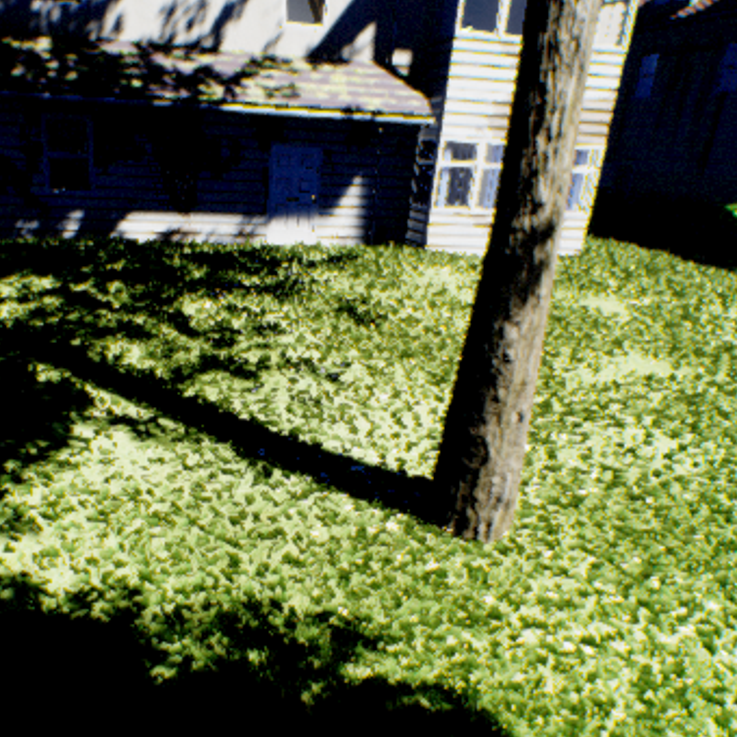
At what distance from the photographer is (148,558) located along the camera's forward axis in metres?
5.67

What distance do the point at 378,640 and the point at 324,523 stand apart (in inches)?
58.6

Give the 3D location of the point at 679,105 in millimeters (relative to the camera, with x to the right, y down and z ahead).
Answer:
(10722, -9118, 27838)

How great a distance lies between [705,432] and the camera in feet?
31.8

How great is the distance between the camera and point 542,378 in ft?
35.0

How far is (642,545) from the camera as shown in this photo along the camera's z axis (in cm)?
705

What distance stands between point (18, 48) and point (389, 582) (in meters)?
13.0

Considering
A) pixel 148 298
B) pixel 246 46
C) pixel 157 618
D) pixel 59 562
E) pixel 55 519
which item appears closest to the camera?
pixel 157 618

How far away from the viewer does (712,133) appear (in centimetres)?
2649

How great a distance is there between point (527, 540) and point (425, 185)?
12234mm

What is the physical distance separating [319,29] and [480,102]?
3815 millimetres

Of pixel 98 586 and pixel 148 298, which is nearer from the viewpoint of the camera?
pixel 98 586

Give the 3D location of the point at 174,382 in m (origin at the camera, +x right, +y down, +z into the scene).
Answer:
(-2.47, 0.20, 8.50)

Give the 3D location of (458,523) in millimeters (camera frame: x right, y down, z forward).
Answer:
(816, 1508, 6685)

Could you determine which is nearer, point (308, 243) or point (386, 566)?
point (386, 566)

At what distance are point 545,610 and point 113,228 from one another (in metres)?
12.9

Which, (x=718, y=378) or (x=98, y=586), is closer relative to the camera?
(x=98, y=586)

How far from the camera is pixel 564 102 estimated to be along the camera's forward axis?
587 cm

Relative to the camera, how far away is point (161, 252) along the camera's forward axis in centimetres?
1436

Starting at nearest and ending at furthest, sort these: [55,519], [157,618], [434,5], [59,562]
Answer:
[157,618]
[59,562]
[55,519]
[434,5]

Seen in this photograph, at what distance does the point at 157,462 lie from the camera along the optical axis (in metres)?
6.92

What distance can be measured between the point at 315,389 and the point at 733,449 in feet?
17.1

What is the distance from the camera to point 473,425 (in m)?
6.45
